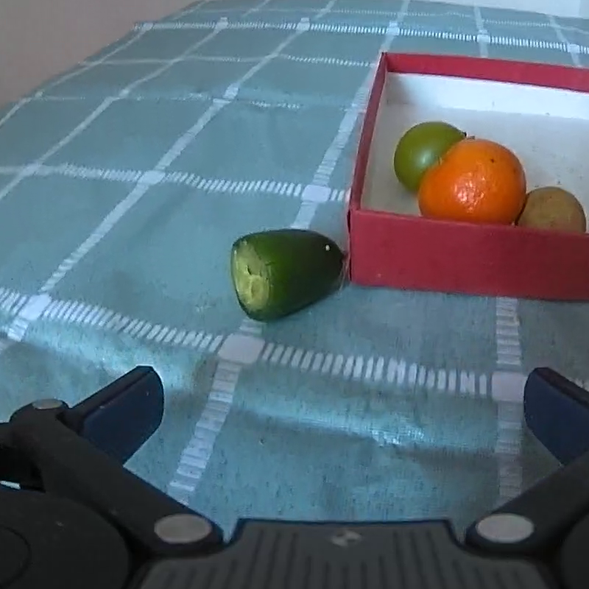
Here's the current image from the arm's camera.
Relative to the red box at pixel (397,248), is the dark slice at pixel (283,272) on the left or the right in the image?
left
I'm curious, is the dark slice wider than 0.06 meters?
no
